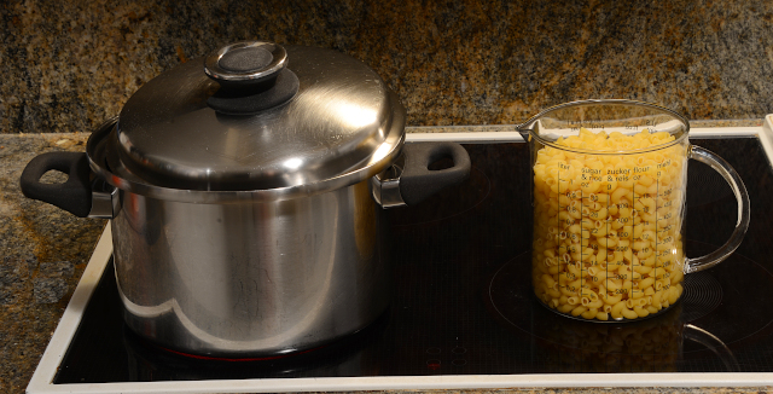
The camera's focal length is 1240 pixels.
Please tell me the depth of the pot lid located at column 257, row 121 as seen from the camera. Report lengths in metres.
0.853 m.
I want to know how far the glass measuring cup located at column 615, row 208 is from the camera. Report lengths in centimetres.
88.7 cm.
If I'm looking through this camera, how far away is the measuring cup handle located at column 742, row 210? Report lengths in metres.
0.929 m.
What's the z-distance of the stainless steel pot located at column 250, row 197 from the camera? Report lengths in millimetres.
819 mm.
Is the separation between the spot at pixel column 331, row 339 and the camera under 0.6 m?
No.
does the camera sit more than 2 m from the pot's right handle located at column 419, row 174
No.
